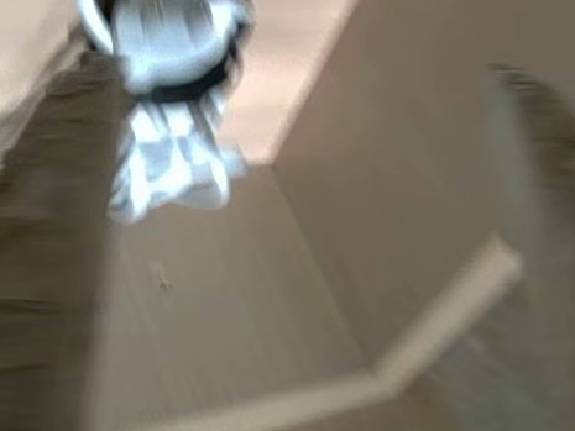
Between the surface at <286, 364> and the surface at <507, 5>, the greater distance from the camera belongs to the surface at <286, 364>.
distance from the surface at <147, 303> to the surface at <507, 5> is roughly 18.4 cm
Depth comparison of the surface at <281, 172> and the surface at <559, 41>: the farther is the surface at <281, 172>.
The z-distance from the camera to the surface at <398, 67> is 31.3 cm.
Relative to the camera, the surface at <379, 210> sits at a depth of 33.7 cm.
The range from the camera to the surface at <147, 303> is 33.6 cm.
